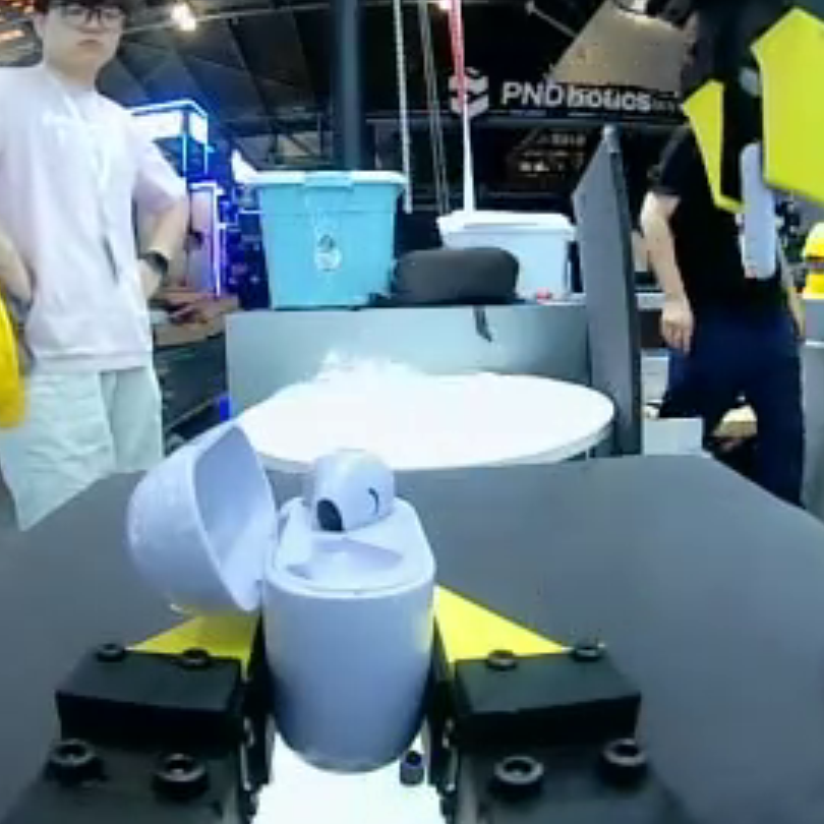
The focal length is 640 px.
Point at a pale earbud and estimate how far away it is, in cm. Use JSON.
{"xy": [349, 489], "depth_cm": 9.4}
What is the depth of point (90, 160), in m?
0.972
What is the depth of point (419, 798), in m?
0.200
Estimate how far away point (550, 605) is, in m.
0.358
